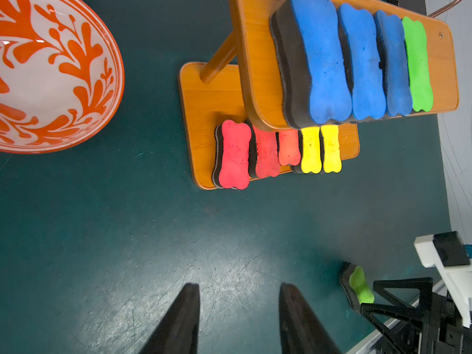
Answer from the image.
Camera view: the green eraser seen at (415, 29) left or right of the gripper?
right
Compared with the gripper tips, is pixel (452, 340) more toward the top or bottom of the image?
bottom
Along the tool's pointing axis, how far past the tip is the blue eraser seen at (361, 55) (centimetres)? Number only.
9.9
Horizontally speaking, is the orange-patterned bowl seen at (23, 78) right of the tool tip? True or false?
false
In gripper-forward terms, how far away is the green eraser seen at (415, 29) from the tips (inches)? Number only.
5.9
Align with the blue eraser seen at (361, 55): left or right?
right
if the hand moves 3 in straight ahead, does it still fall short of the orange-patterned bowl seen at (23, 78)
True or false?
true
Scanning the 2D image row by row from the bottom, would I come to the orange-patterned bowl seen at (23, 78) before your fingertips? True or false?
false
